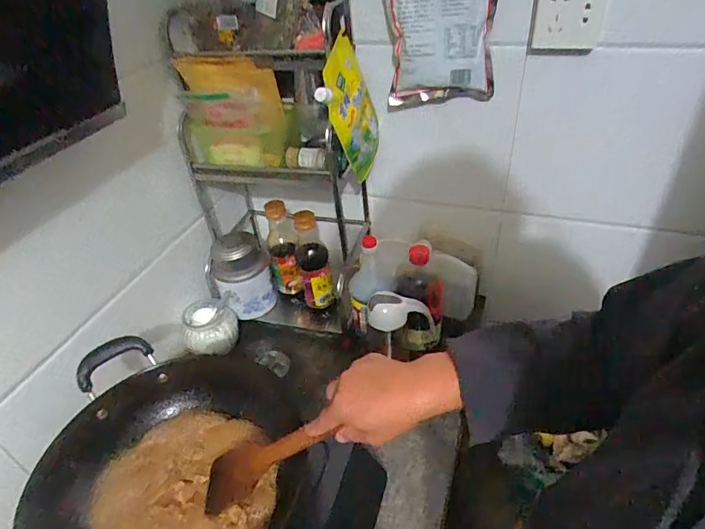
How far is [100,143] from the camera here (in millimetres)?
771

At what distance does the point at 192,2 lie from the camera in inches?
28.42

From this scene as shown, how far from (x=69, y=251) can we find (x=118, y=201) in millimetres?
118

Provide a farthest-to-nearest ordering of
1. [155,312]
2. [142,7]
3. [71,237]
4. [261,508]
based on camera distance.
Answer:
[155,312] > [71,237] > [142,7] > [261,508]

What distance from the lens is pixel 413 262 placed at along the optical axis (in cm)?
79.5

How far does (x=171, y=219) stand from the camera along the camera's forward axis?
2.926ft

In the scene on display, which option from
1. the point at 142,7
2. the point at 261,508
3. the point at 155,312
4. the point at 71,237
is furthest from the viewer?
the point at 155,312

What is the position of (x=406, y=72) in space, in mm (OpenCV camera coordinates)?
(86, -305, 734)

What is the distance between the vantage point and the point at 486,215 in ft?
2.91

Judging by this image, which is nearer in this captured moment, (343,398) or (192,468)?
(343,398)

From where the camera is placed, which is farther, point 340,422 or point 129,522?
point 129,522

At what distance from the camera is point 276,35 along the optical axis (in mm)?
757

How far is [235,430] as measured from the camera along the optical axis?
0.65 metres

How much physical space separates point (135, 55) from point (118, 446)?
1.980 ft

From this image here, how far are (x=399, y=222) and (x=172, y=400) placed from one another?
1.866ft

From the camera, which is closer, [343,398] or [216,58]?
[343,398]

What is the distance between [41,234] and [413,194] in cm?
67.2

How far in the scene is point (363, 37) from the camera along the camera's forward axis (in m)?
0.75

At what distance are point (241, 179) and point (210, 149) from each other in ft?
0.24

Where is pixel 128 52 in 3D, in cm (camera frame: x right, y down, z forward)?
(-36.4, -34.4, 74.8)

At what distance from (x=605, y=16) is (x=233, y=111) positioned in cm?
56.3

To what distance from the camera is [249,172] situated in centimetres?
81.9

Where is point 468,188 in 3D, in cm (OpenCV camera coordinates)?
(23.9, -15.6, 95.0)
